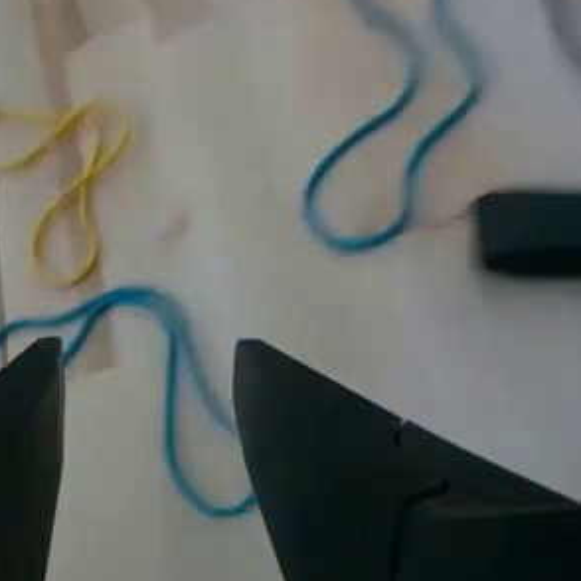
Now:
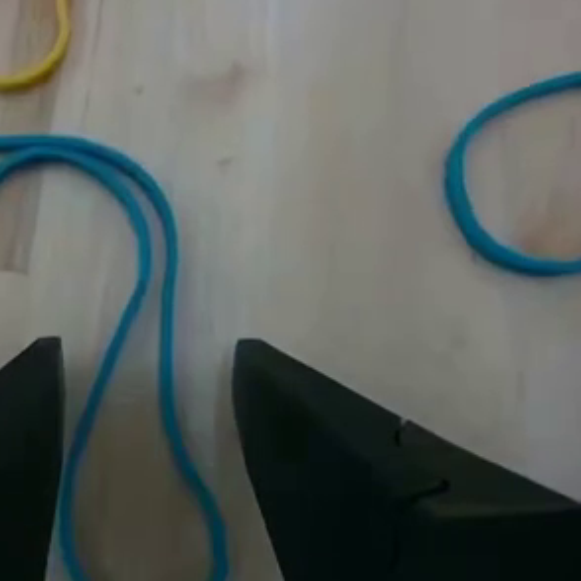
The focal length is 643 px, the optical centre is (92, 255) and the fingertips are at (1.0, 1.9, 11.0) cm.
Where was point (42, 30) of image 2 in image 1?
[83, 242]
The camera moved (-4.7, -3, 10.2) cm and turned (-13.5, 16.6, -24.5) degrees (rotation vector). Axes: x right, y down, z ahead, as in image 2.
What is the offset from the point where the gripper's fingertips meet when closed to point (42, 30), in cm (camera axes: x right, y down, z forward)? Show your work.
Same point in image 1: (83, 242)
Lens distortion: small
Without the rotation = (83, 242) rotated by (13.5, -16.6, 24.5) degrees = (-67, 42)
Parallax in x = -67 - 42 = -109 px
Pixels from centre = -67 - 92 = -159 px
Depth = (focal length × move right - pixels from centre × move ahead) / parallax = (643 × (-4.7) - (-159) × 10.2) / (-109) = (-3022.1 - (-1621.8)) / (-109) = -1400.3 / (-109) = 12.8 cm
Right of the camera = (x - centre x) × depth / focal length = (42 - 92) × 12.8 / 643 = -1.0 cm
Down from the camera = (y - centre y) × depth / focal length = (30 - 255) × 12.8 / 643 = -4.5 cm
From the fingertips = (right, down, depth) - fingertips = (-1.0, -4.5, 12.8) - (1.0, 1.9, 11.0) = (-2.0, -6.4, 1.8) cm
Would closing now pinch that exact spot? no
